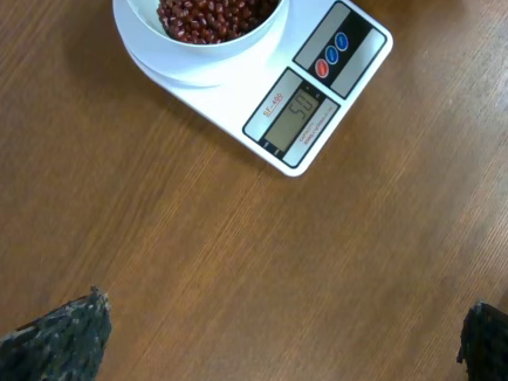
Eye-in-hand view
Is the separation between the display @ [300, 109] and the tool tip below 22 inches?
Yes
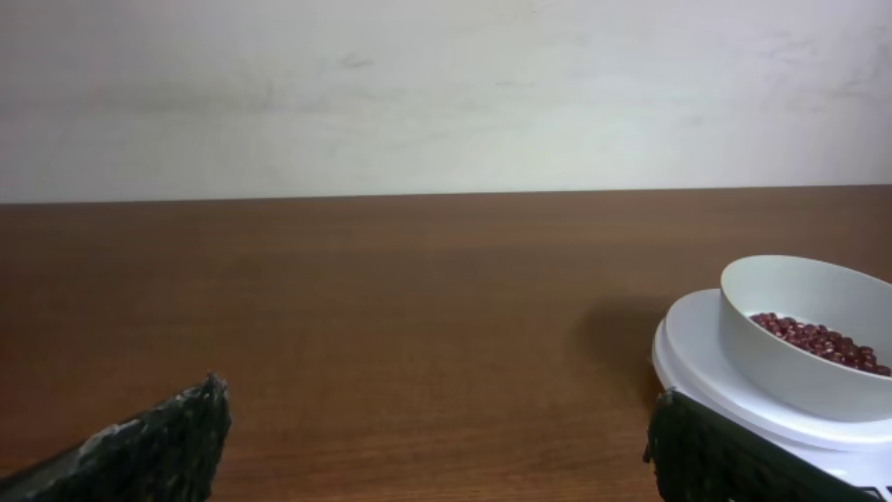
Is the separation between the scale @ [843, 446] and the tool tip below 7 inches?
No
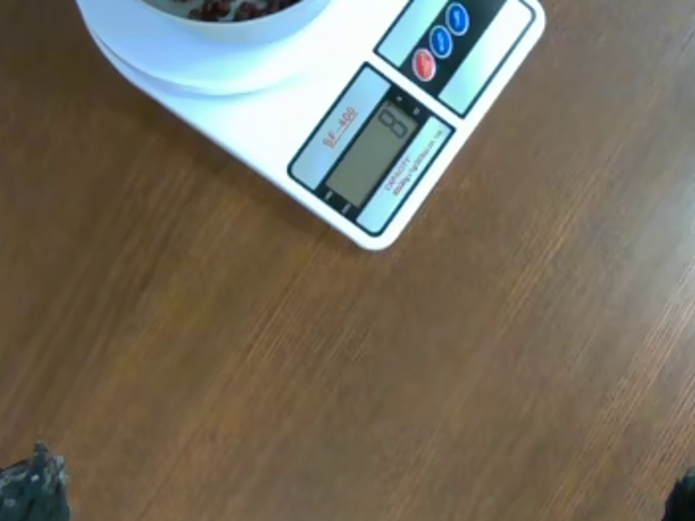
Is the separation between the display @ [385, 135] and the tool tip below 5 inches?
No
